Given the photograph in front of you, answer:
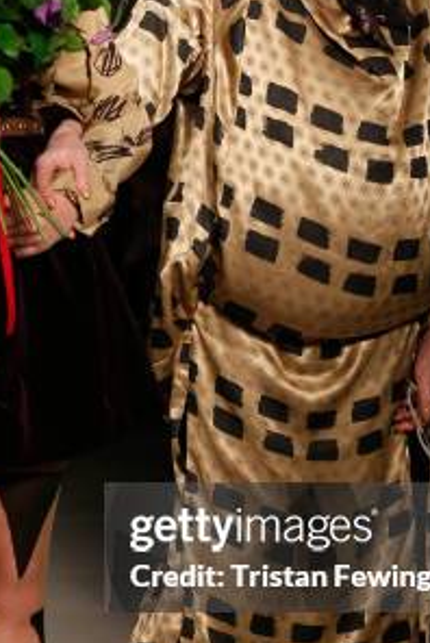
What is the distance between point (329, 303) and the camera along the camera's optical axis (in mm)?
5680

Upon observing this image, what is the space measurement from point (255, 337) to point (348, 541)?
29cm

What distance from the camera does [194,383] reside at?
5.83m

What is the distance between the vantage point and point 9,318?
493 cm

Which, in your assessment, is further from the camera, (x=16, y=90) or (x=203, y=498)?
(x=203, y=498)

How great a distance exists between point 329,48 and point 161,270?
0.32 meters

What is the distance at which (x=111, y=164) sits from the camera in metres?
5.15

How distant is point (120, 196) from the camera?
54.3 ft

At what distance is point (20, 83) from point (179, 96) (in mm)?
900

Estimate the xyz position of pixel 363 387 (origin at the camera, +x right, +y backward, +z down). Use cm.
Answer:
(17, -583, 8)

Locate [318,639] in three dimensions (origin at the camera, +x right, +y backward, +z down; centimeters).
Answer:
(12, -589, 37)

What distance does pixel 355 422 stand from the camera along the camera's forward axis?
19.1 ft

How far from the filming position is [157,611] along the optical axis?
594 cm

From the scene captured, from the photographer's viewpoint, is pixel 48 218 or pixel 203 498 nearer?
pixel 48 218

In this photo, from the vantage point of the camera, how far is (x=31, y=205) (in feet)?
16.0

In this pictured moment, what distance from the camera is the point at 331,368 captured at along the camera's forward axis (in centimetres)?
580

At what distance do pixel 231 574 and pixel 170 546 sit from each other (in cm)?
9

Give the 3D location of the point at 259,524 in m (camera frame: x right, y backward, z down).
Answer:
(0.05, -5.84, 0.24)

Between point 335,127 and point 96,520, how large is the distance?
554 cm

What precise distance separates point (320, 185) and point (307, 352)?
25cm
